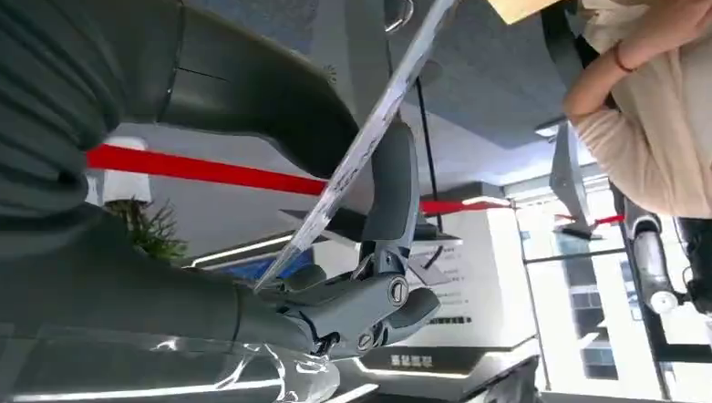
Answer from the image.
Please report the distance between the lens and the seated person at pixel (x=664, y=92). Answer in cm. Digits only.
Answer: 74
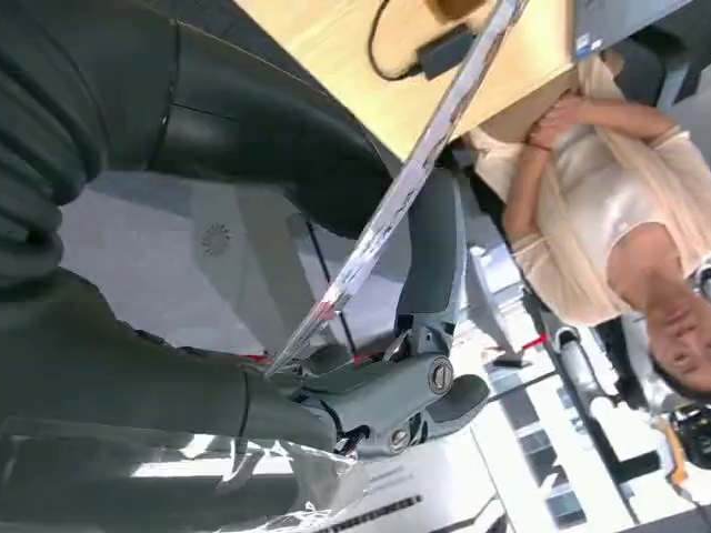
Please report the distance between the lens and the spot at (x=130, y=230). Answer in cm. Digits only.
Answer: 206
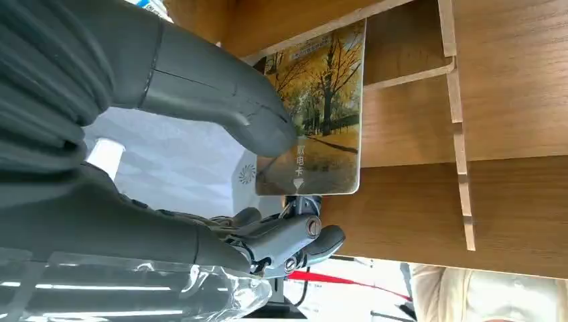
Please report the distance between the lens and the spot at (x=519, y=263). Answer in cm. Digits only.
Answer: 16
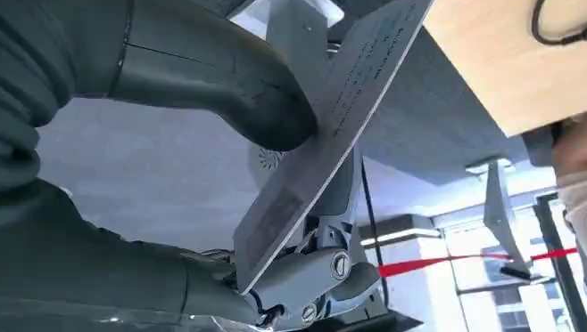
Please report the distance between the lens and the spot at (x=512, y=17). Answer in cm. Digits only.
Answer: 28
